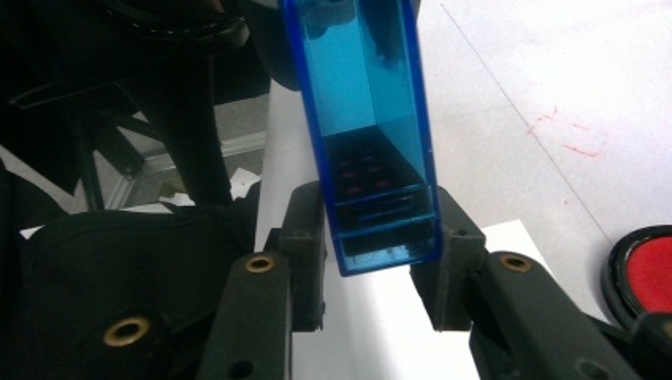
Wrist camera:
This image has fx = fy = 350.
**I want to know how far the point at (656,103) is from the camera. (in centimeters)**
23.2

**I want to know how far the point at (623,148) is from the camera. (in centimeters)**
21.4

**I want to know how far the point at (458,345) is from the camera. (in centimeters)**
16.1

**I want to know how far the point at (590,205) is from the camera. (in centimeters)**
19.3

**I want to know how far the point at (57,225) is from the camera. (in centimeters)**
21.2

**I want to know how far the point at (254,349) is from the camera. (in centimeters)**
4.9

